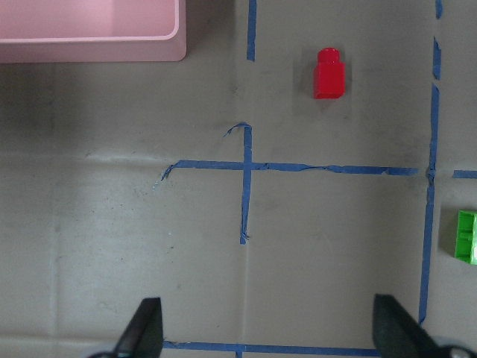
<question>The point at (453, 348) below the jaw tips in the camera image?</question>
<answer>Yes</answer>
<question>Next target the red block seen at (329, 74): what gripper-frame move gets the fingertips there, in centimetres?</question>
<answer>Right 9.3 centimeters; up 15.4 centimeters; forward 27.2 centimeters</answer>
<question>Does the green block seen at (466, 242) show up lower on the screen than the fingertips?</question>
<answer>No</answer>
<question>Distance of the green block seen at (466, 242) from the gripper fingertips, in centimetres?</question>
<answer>Approx. 39.7 centimeters</answer>
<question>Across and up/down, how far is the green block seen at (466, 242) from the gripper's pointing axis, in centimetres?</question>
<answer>Right 27.7 centimeters; down 5.4 centimeters</answer>
